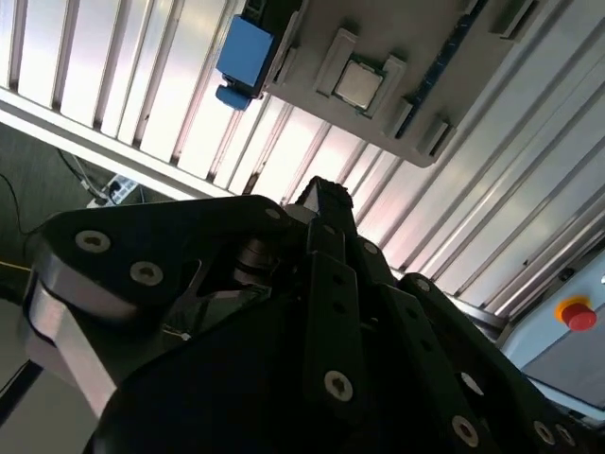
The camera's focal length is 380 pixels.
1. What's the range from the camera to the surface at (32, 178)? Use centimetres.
Approx. 134.1 centimetres.
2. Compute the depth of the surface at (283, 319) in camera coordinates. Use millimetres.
Approx. 83 millimetres.
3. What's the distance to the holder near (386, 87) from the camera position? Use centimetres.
Approx. 32.1 centimetres.
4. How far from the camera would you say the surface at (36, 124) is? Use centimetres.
Approx. 36.8 centimetres.
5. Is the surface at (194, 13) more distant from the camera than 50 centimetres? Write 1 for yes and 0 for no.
0
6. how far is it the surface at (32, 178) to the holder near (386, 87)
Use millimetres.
Approx. 1460 millimetres.
